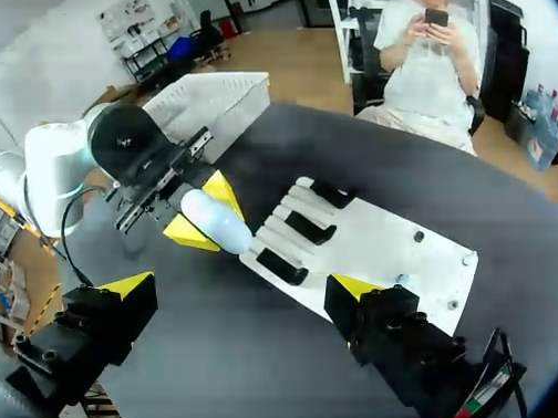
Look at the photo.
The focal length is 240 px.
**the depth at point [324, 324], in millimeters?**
around 244 mm

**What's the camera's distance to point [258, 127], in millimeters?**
around 473 mm

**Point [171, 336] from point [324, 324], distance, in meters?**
around 0.207 m

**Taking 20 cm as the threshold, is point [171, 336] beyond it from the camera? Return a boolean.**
true

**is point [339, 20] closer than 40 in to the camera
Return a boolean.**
false

